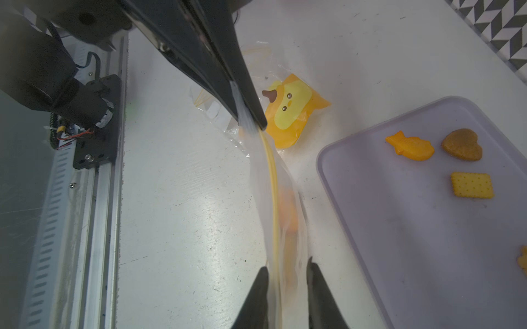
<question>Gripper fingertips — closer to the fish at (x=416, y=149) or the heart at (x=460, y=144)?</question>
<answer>The fish</answer>
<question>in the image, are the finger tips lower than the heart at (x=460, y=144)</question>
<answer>Yes</answer>
